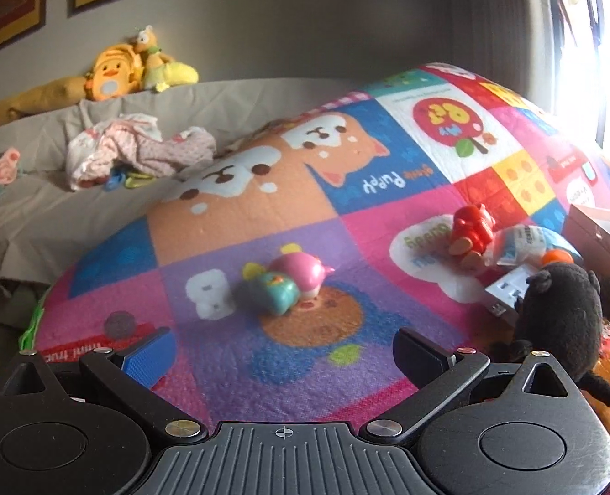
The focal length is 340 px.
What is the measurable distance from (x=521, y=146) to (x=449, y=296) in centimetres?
37.8

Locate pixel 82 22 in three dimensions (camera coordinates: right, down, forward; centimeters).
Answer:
(-101.9, -107.0, 108.4)

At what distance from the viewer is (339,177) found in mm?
409

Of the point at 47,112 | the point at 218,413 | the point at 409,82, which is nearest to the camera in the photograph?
the point at 218,413

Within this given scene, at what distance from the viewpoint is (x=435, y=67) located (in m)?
0.643

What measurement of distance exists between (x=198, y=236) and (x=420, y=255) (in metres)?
0.234

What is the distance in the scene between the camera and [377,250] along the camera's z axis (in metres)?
0.360

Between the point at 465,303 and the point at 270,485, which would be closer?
the point at 270,485

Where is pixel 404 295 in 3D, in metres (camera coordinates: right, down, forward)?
(0.090, 0.043, 0.298)

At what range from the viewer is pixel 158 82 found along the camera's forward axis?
105.2cm

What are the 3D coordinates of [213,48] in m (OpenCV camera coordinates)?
(-0.351, -0.794, 1.159)

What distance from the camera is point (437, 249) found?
0.369 meters

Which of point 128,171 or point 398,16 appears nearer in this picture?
point 128,171

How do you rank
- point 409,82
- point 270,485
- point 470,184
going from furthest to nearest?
1. point 409,82
2. point 470,184
3. point 270,485

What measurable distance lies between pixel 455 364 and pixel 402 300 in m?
0.207

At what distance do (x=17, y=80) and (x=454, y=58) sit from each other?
2.100 meters

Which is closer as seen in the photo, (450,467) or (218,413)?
(450,467)

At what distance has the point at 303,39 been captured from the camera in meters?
1.142

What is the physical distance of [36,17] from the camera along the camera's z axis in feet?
3.377

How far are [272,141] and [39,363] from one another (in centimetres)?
40.6

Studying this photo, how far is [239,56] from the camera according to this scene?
1.167 metres

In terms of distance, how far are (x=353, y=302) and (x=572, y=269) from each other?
18.0cm

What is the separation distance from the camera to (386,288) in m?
0.308
